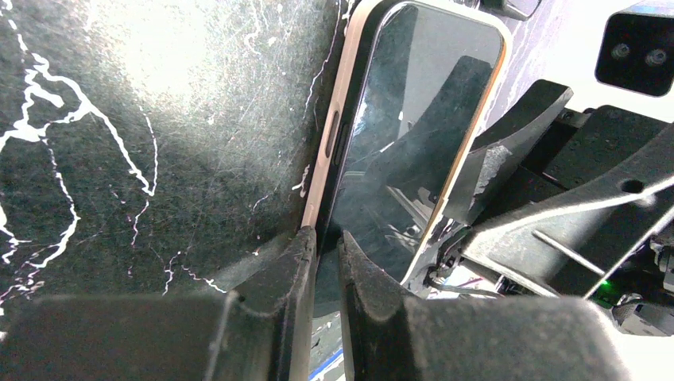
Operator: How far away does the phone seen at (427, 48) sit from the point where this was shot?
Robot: approx. 5.0 inches
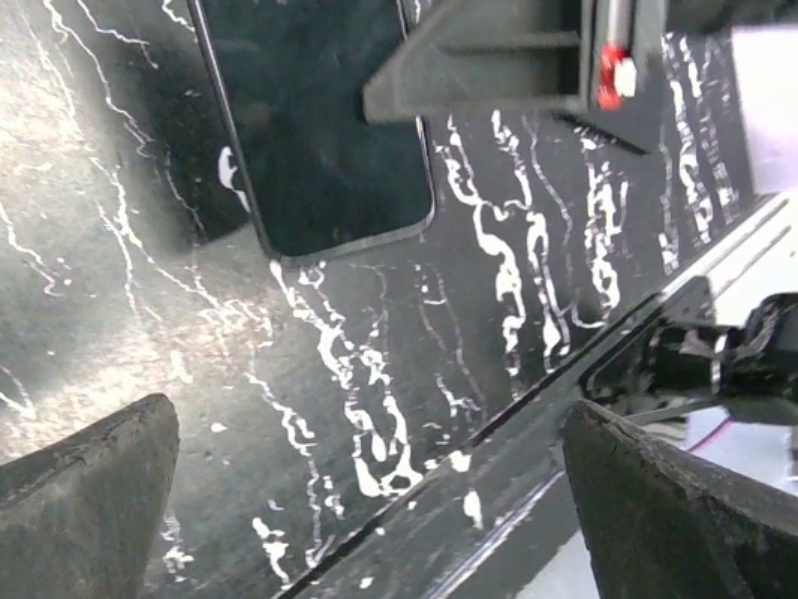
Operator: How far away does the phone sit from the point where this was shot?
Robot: approx. 8.9 inches
